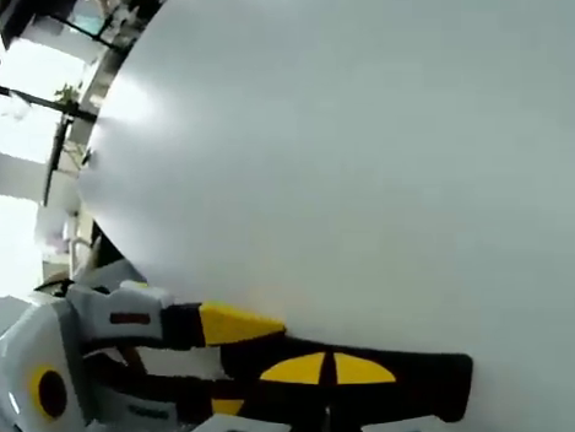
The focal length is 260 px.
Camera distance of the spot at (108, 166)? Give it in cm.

Approximately 38.5 cm

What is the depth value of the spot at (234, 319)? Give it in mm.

Approximately 123 mm

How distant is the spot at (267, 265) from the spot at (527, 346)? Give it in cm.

Approximately 16.0 cm

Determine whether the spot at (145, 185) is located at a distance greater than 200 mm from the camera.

Yes

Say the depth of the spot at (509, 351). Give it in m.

Approximately 0.080 m

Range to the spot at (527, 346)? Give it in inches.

Approximately 2.9 in

